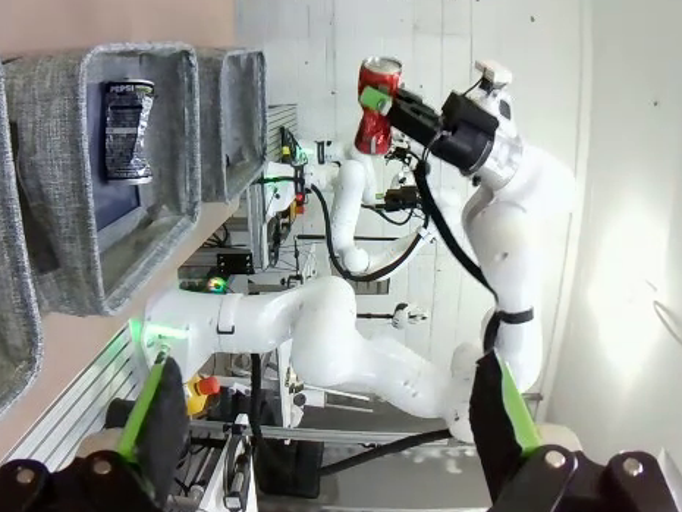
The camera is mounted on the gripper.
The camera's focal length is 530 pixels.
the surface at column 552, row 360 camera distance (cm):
376
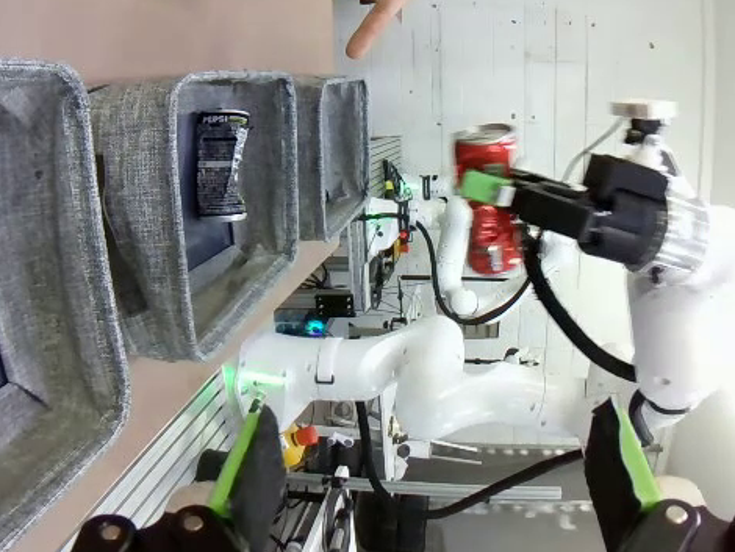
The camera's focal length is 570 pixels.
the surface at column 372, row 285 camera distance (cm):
211
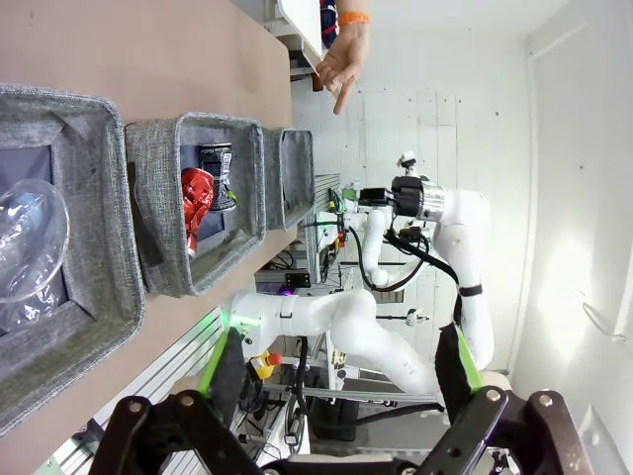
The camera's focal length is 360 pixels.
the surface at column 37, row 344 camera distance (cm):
25
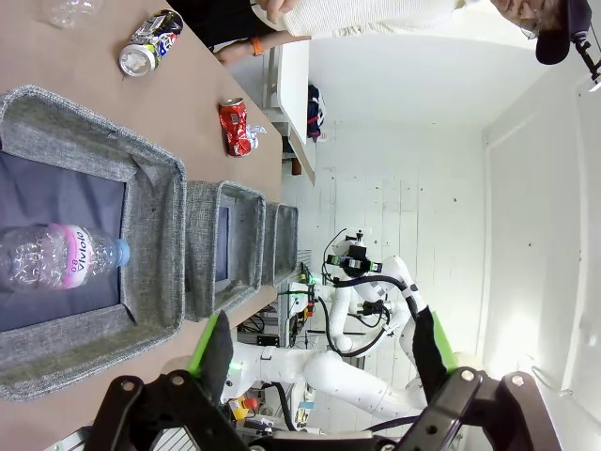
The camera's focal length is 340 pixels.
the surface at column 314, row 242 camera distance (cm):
349
